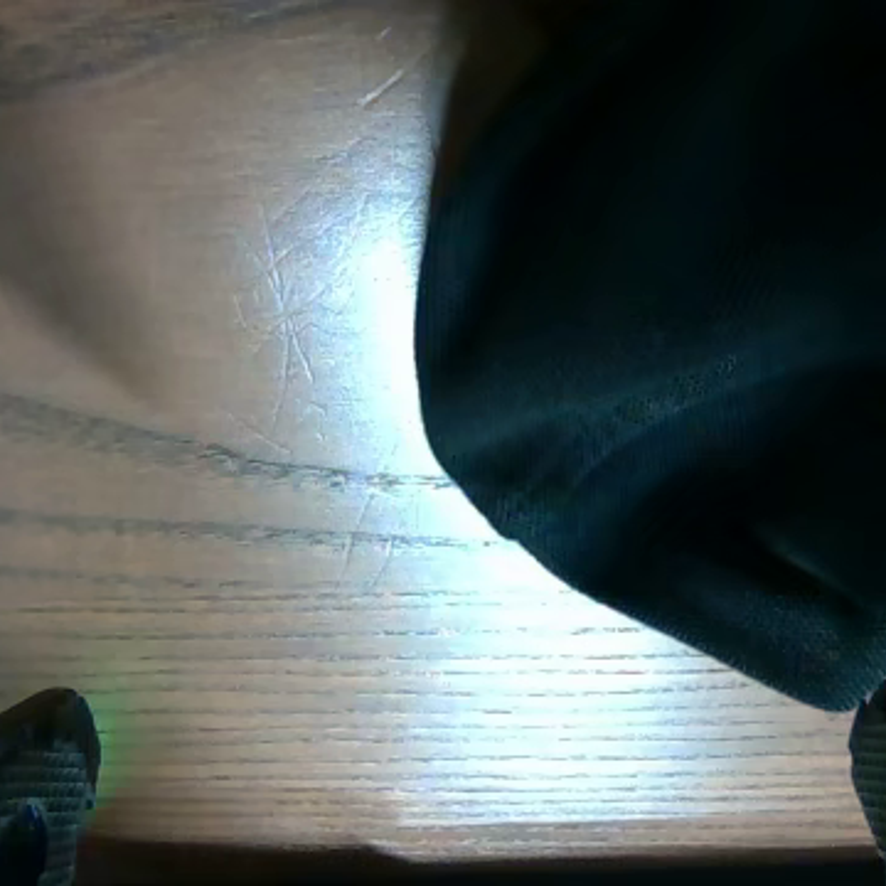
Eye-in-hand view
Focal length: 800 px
Operator: How far apart sideways are the gripper tips and the black garment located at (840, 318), and in what direction, in cm?
Robot: 4.8 cm to the right
Operator: What distance along the pointing axis separates the jaws from the black garment, in cm?
Robot: Roughly 2.8 cm
